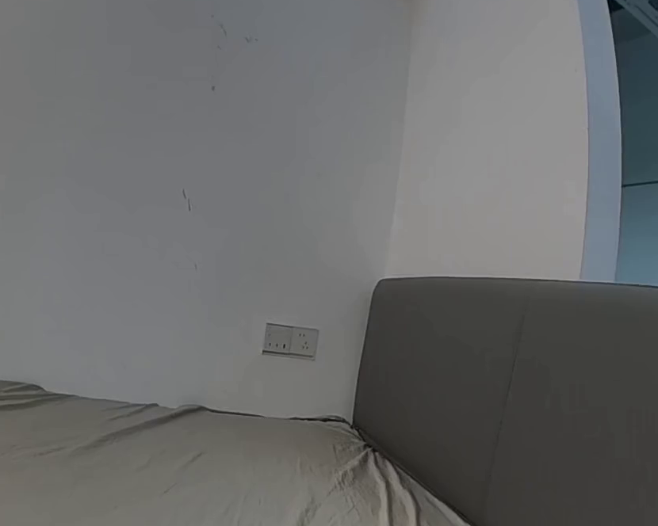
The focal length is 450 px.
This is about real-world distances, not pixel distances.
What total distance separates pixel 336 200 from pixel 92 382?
38.85 inches

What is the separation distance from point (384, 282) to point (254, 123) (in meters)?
0.660

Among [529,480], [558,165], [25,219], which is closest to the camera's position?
[529,480]

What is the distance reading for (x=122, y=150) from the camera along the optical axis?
131.0 centimetres

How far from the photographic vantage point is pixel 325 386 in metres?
1.469

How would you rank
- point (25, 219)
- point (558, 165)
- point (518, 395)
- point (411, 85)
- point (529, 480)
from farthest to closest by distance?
point (411, 85)
point (25, 219)
point (558, 165)
point (518, 395)
point (529, 480)

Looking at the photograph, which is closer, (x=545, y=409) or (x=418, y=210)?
(x=545, y=409)

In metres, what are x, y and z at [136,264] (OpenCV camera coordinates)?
(-0.584, -0.015, 1.305)

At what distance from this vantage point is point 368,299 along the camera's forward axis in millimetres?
1528

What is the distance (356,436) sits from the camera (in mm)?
1334

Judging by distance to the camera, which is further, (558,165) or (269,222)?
(269,222)

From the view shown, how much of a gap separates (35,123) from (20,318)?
63.9cm

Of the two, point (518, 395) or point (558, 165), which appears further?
point (558, 165)

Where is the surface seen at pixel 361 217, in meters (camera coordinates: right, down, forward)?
(0.112, -0.156, 1.539)

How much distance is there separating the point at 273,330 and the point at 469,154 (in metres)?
0.799

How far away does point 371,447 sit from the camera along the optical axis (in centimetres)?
125.8

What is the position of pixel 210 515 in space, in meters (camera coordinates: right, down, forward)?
(-0.196, 0.423, 0.656)

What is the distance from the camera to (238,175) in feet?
4.658

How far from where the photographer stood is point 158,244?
52.32 inches

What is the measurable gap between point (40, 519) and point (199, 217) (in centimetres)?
101.6

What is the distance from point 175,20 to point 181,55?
0.148m

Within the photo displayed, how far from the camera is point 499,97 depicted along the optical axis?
3.597 feet

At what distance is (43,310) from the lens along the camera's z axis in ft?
3.940
